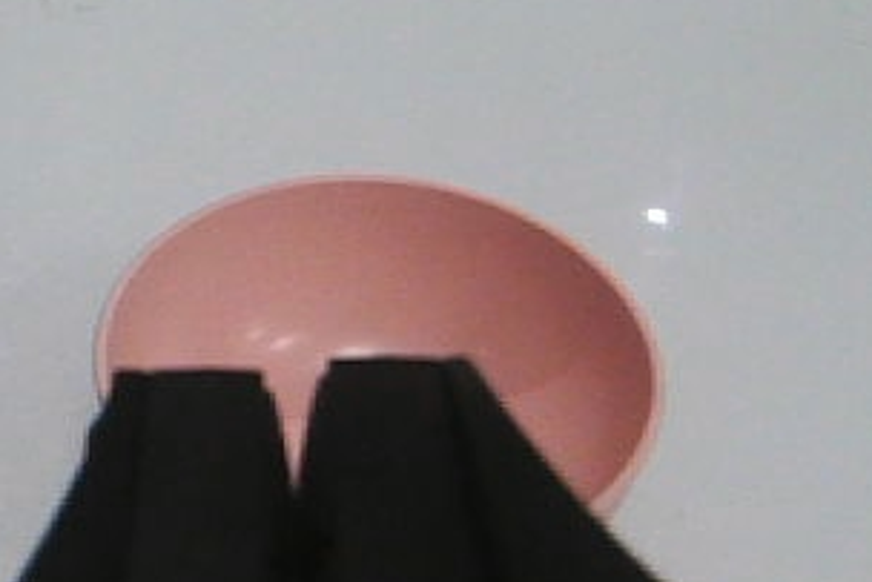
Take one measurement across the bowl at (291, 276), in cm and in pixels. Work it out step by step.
Actual size ~ 13.3 cm
Edge pixels: (117, 286), (658, 369)
Size in the image = sqrt((658 - 117)**2 + (369 - 286)**2) = 547 px
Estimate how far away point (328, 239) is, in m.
0.40
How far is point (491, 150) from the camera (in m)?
0.51
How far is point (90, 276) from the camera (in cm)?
44.4
